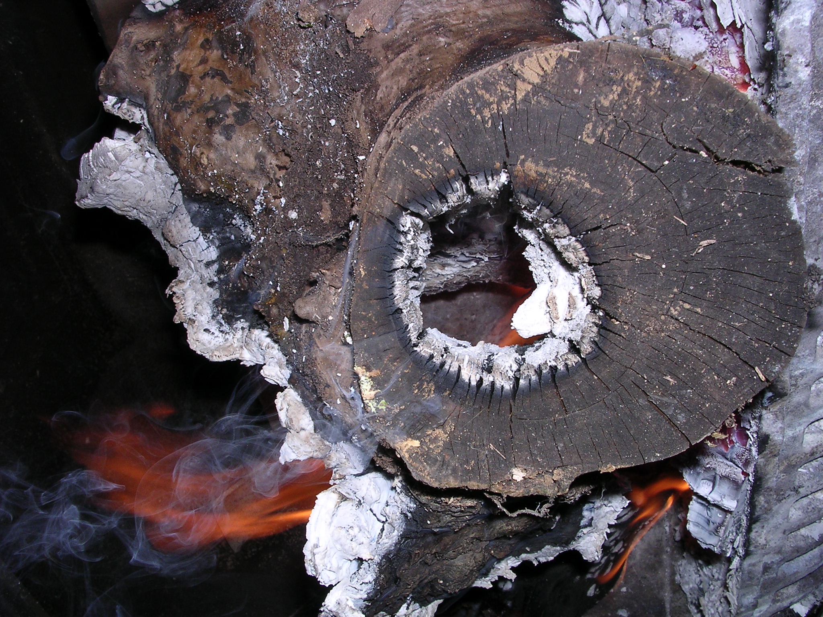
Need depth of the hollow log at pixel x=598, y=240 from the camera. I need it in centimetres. Around 28.7cm
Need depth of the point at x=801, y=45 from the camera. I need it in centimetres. Around 30.6cm
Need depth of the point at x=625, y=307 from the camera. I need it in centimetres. Around 28.9cm
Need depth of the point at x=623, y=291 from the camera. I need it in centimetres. Around 28.8cm
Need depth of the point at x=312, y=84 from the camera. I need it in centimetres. Around 34.7cm
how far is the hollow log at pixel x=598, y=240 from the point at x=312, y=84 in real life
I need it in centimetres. Around 18.0cm
